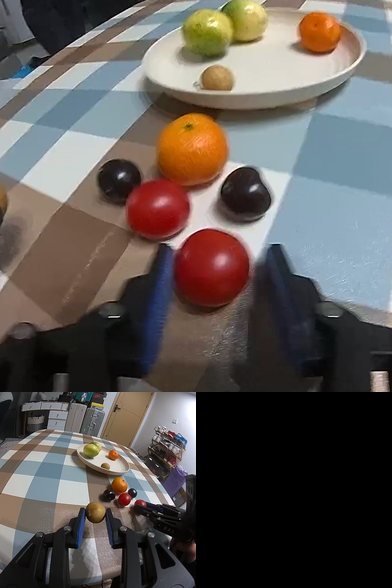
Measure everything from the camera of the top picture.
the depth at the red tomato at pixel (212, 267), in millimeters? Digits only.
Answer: 109
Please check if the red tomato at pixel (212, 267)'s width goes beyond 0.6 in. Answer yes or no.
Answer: Yes.
